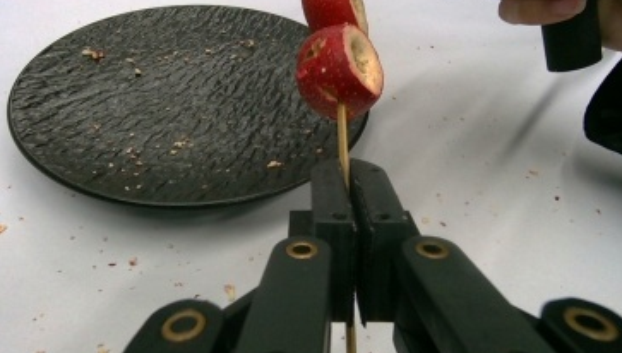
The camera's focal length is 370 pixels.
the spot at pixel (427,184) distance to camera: 0.223 meters
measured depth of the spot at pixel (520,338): 0.050 meters
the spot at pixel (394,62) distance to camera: 0.317 meters
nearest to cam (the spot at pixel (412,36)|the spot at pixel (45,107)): the spot at pixel (45,107)
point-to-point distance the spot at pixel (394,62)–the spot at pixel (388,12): 0.100 meters
